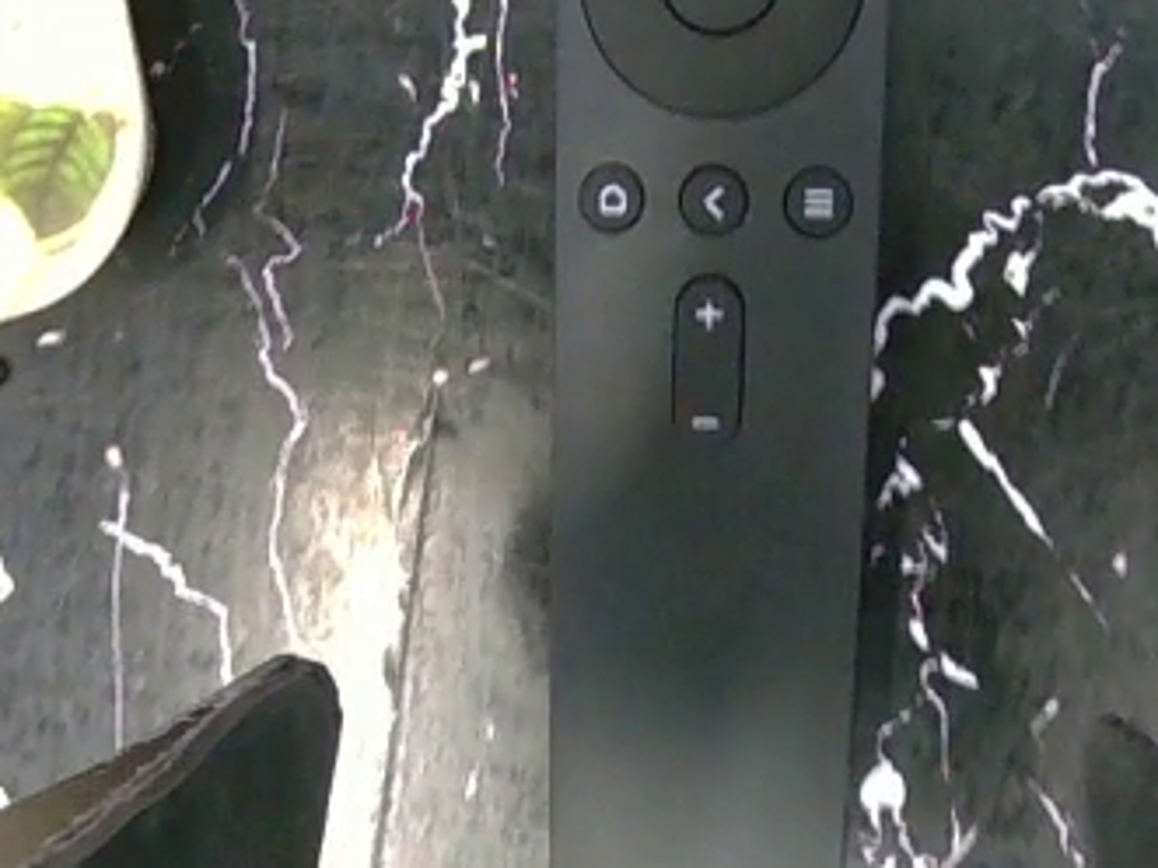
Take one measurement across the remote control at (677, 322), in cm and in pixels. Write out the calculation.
Actual span: about 3.6 cm
Edges: (557, 321), (869, 326)
Span in the image = sqrt((869 - 557)^2 + (326 - 321)^2) = 312 px
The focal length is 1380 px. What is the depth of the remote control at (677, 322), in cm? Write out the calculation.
Depth = focal length * actual span / span in the image = 1380 * 3.6 / 312 = 15.9 cm
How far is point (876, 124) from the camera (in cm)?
15.4
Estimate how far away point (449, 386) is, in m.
0.179
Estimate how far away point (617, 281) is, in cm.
16.0
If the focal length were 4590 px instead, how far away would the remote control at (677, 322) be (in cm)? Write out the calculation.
Depth = focal length * actual span / span in the image = 4590 * 3.6 / 312 = 53.0 cm
